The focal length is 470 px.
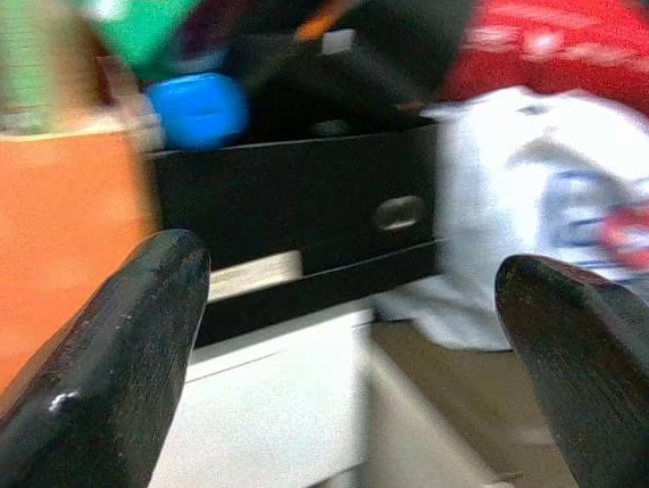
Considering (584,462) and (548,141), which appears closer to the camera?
(584,462)

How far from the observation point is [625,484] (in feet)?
0.205

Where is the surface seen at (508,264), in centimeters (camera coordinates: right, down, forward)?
(4.0, 0.4, 10.0)

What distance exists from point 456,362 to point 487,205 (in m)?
0.152

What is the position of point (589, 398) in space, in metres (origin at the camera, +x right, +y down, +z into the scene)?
(0.040, 0.023, 0.070)

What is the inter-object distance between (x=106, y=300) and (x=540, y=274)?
0.075 m

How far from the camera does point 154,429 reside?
0.244 feet

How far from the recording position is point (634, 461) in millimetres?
61

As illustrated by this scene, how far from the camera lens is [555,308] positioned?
0.080 metres

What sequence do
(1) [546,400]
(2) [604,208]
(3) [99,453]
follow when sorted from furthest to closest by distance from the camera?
(2) [604,208] > (1) [546,400] > (3) [99,453]

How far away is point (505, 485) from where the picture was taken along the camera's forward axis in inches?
12.38

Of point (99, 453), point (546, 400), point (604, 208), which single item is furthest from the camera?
point (604, 208)

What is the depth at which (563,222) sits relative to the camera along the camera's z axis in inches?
15.88

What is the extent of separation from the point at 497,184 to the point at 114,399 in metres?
0.412

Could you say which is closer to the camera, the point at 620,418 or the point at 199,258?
the point at 620,418

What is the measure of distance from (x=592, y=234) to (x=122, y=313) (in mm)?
423

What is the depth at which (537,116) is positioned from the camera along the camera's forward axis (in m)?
0.420

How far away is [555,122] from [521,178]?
0.058 m

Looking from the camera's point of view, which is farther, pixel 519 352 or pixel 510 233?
pixel 510 233

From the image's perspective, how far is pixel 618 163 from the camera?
14.96 inches

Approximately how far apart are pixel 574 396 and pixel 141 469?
68mm

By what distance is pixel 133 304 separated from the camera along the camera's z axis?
0.067 m

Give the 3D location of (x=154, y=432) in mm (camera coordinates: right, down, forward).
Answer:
(-27, 30, 75)
